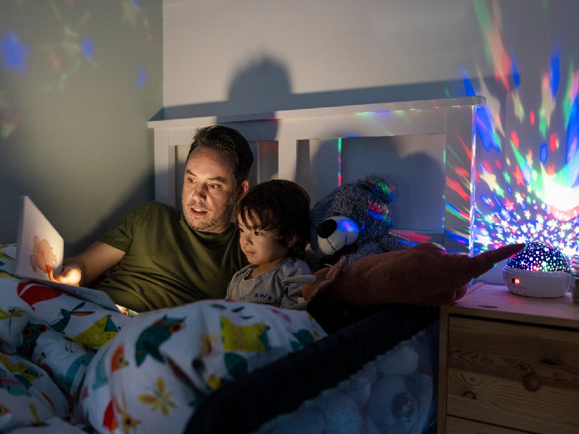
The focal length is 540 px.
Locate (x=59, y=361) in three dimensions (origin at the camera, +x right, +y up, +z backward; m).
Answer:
(-0.43, -0.27, -0.98)

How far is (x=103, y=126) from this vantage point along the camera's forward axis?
197 cm

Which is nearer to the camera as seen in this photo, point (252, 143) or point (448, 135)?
point (448, 135)

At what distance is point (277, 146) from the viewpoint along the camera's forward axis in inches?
79.3

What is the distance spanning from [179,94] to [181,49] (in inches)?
7.3

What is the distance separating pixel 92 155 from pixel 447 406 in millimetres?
1430

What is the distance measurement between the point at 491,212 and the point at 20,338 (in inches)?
53.7

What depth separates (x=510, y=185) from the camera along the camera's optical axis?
1692mm

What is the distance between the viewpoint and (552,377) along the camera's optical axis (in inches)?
46.6

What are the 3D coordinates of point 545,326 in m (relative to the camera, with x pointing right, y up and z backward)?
(0.54, -0.23, -1.19)

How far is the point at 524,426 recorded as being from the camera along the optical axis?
1.22 metres

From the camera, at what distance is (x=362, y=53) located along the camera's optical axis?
6.11 feet

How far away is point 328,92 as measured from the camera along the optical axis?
192 centimetres

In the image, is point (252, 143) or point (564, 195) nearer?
point (564, 195)

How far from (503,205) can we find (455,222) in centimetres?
16

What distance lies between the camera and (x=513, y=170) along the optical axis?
169cm

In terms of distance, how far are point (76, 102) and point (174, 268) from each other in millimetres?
718

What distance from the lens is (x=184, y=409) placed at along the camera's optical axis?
0.68 m

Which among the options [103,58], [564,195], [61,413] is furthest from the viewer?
[103,58]

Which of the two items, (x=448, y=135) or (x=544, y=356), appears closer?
(x=544, y=356)

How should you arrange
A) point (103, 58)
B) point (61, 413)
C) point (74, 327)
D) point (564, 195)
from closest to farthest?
1. point (61, 413)
2. point (74, 327)
3. point (564, 195)
4. point (103, 58)

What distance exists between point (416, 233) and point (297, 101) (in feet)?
2.11

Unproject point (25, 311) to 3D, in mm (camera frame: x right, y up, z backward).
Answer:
(-550, -197, -1081)
